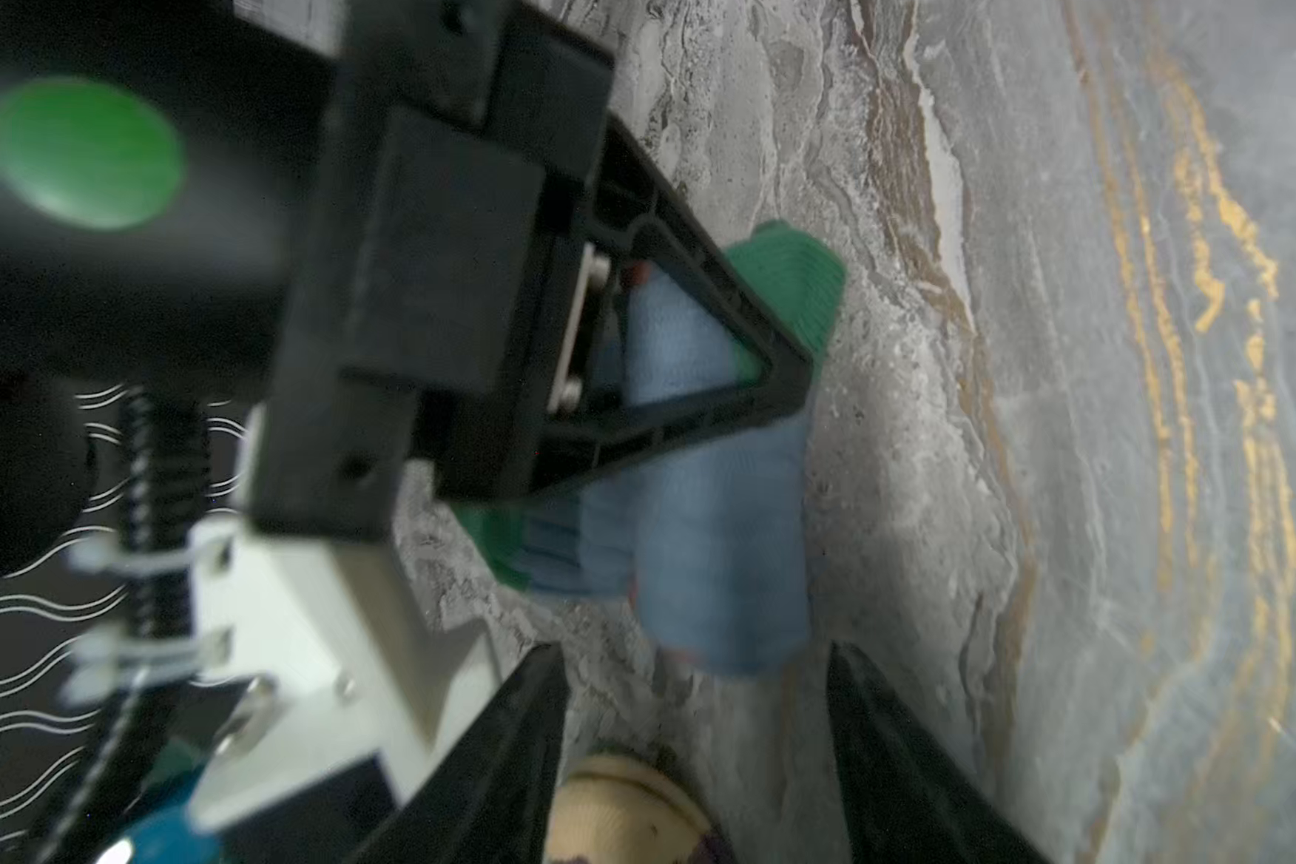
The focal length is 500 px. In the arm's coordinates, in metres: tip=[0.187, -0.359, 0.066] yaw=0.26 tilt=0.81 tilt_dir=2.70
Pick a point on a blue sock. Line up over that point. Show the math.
Blue sock: at (723, 529)
Spot straight below the gripper: (788, 616)
Offset right in the picture ≈ -0.011 m
Offset up in the picture ≈ 0.021 m
Picture right, in the arm's axes = (cos(yaw), sin(yaw)) = (cos(0.26), sin(0.26)) = (0.966, 0.257)
Picture up, in the arm's axes = (-sin(yaw), cos(yaw)) = (-0.257, 0.966)
Move = offset right × picture right + offset up × picture up = -0.011 × (0.966, 0.257) + 0.021 × (-0.257, 0.966) = (-0.016, 0.017) m
Goal = tip + move = (0.187, -0.359) + (-0.016, 0.017) = (0.171, -0.342) m
Distance to move = √((-0.016)² + 0.017²) = 0.023 m
Lined up before moving (within 0.02 m)? 0.023 ≥ 0.02, so no
